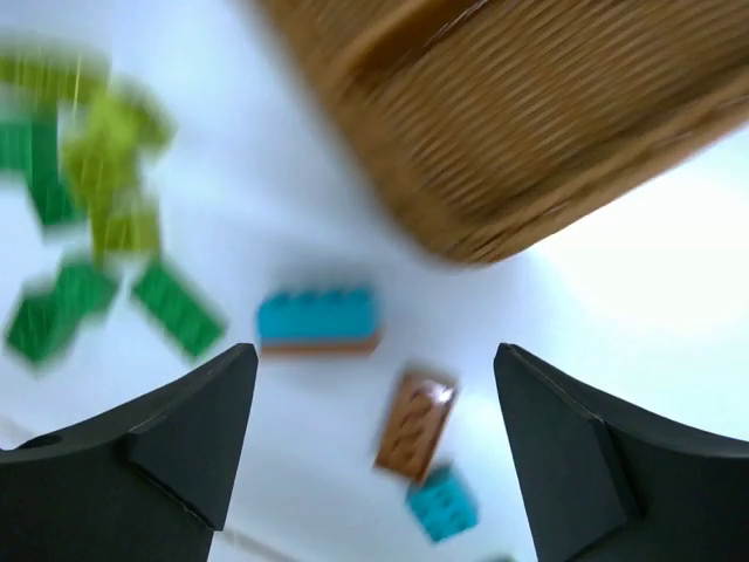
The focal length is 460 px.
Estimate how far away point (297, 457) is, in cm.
29.6
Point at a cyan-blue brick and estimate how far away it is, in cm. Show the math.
Pixel: (442, 504)
Edge pixels: (426, 480), (461, 531)
Apparent span = sqrt((461 - 426)^2 + (531 - 480)^2) = 62 px
Actual span ≈ 3.4 cm
Distance from the camera = focal length * actual span / apparent span = 460 * 3.4 / 62 = 25.2 cm
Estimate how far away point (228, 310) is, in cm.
28.8
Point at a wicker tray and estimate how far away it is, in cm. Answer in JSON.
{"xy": [497, 120], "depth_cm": 23.0}
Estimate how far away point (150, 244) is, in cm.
28.2
